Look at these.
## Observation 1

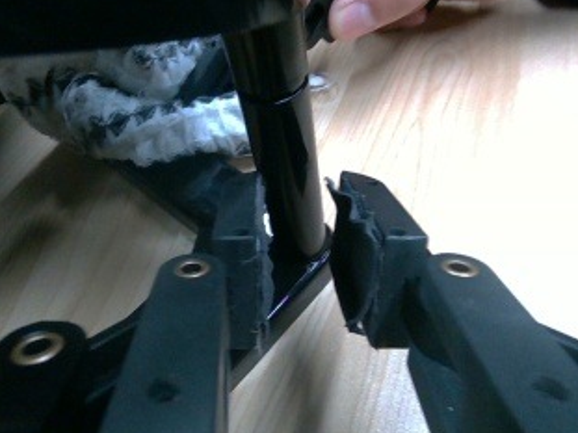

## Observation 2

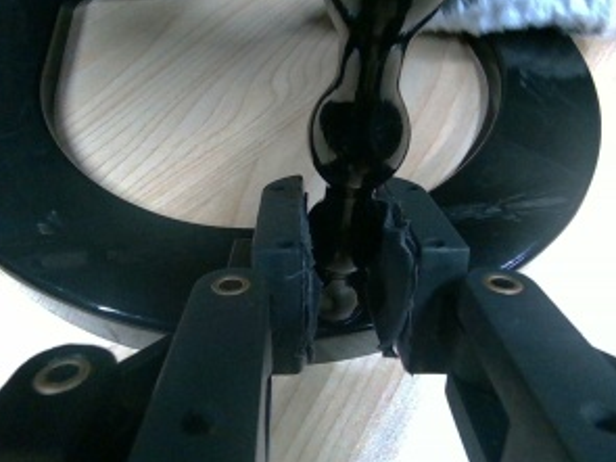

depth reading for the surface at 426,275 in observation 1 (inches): 2.8
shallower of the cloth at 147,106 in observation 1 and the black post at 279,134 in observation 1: black post
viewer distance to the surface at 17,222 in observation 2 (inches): 5.4
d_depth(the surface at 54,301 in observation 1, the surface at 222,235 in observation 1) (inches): 2.8
